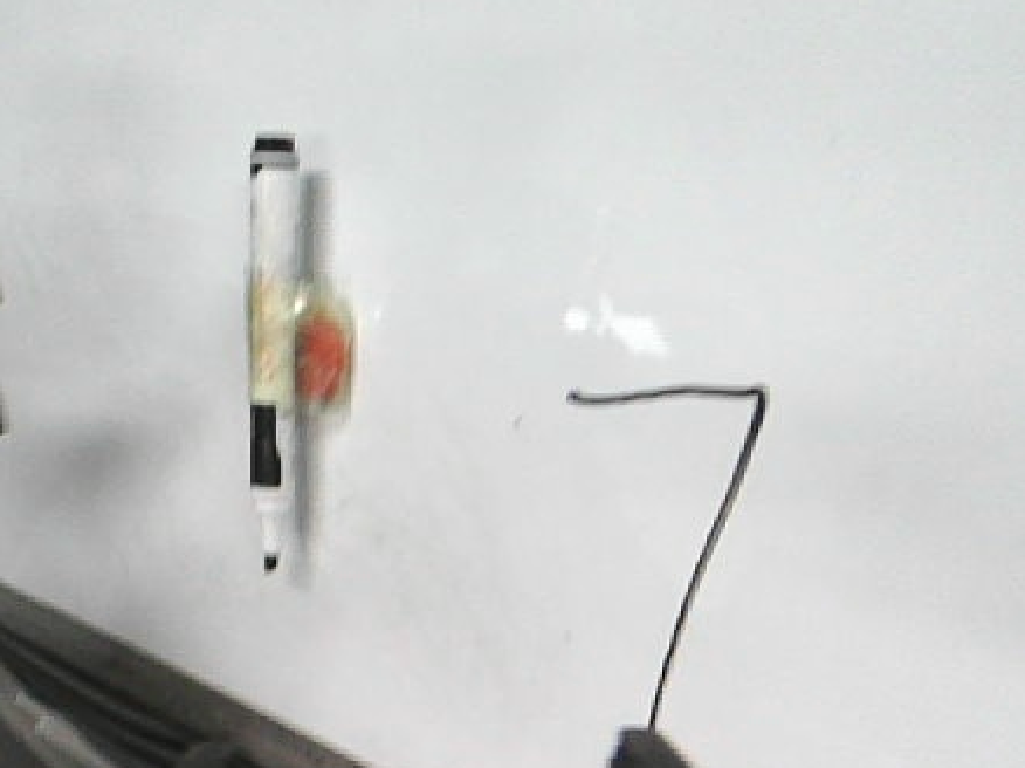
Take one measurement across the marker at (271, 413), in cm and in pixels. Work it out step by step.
True span ≈ 14.3 cm
Edge pixels: (269, 570), (277, 134)
Span in pixels = sqrt((277 - 269)^2 + (570 - 134)^2) = 436 px
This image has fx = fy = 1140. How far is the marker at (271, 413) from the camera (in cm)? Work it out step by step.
Distance from the camera = focal length * true span / span in pixels = 1140 * 14.3 / 436 = 37.4 cm
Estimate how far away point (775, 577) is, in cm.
29.4
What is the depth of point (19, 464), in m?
0.54
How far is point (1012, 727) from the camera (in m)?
0.26
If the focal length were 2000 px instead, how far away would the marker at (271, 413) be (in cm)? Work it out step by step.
Distance from the camera = focal length * true span / span in pixels = 2000 * 14.3 / 436 = 65.6 cm
